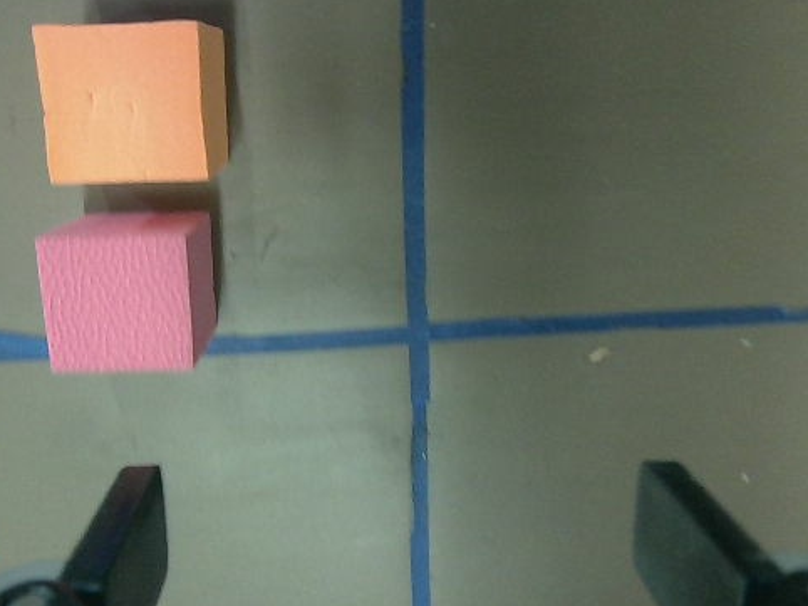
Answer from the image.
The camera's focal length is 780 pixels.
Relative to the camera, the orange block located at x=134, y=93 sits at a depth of 29.0 centimeters.
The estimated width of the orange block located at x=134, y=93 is 7.1 centimeters.
